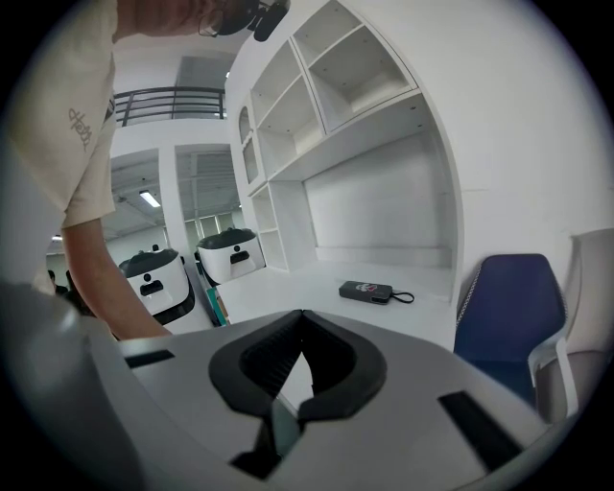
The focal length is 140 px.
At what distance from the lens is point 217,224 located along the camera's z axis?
540.6cm

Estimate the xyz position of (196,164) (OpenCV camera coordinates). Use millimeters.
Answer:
(-1923, -1361, 2020)

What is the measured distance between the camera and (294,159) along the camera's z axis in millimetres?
525

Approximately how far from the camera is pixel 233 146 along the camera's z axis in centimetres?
163.0

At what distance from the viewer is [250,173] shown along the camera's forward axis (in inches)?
32.72

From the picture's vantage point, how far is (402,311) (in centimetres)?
31.1

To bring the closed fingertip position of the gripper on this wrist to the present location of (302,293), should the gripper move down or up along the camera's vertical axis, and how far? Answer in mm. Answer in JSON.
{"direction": "down", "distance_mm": 148}

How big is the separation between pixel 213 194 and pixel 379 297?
4.92 metres

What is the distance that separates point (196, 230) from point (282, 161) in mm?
6048

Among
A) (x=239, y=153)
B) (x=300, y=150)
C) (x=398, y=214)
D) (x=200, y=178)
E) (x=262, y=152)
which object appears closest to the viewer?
(x=398, y=214)

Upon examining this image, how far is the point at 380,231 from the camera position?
1.947 ft

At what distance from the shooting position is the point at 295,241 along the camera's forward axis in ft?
2.64

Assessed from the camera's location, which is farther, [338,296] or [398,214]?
[398,214]

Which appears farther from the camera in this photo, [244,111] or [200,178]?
[200,178]

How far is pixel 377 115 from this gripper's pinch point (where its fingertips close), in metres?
0.46

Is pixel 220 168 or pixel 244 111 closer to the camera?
pixel 244 111

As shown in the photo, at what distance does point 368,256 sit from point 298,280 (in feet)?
1.15

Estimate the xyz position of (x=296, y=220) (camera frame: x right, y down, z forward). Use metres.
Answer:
(-0.049, -0.123, 0.820)

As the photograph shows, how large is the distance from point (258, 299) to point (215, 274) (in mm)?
717

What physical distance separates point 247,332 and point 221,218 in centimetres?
632.9

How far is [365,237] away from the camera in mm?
659

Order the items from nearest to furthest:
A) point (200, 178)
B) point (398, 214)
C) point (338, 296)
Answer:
point (338, 296)
point (398, 214)
point (200, 178)

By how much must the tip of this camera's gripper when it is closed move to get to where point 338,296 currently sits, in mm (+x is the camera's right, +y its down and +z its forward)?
(117, 132, 355)

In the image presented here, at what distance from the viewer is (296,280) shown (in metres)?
0.67

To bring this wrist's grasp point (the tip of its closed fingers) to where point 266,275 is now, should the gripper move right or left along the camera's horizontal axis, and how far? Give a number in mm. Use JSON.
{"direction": "left", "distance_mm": 223}

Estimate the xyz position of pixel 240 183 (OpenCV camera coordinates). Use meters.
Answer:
(-0.832, -0.742, 1.693)

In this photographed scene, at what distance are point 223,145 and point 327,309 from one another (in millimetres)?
2404
